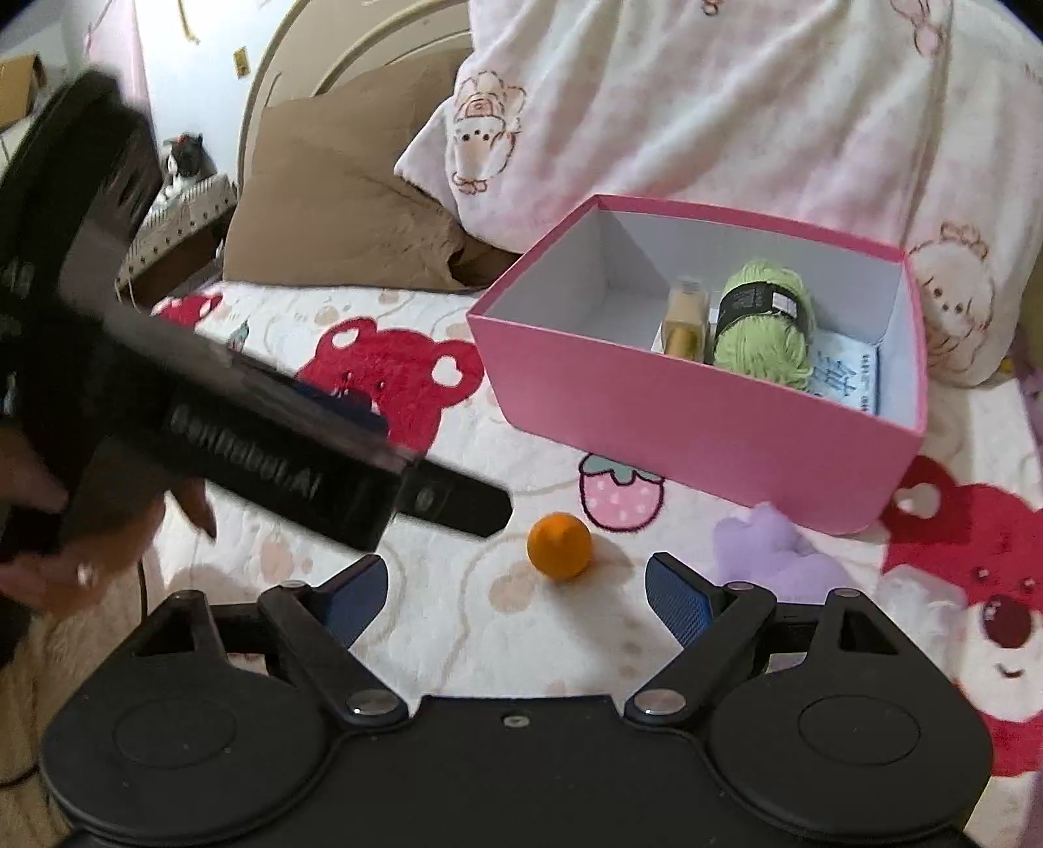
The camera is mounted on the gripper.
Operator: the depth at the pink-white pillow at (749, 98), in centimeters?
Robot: 29.3cm.
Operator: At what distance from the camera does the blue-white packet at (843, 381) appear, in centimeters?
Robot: 31.9cm.
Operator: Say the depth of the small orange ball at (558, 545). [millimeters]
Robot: 278mm.
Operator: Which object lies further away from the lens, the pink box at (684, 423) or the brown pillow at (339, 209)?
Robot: The brown pillow.
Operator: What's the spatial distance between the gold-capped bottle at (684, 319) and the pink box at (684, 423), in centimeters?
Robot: 11.6cm.
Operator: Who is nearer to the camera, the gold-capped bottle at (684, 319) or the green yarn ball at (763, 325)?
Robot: The green yarn ball.
